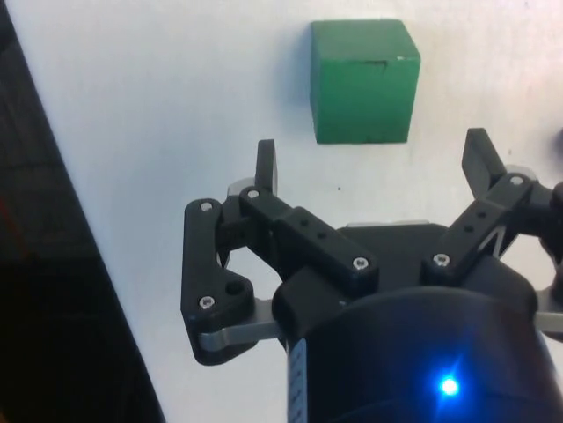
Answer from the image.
Between the green block at (x=361, y=81) and the spot at (x=266, y=347), which is nearer the lens?

The green block at (x=361, y=81).

Give me the range from the camera to the spot at (x=547, y=184). I need it in m.

0.374 m.

What depth would a depth sensor at the camera report for the spot at (x=166, y=125) in m?

0.335 m.

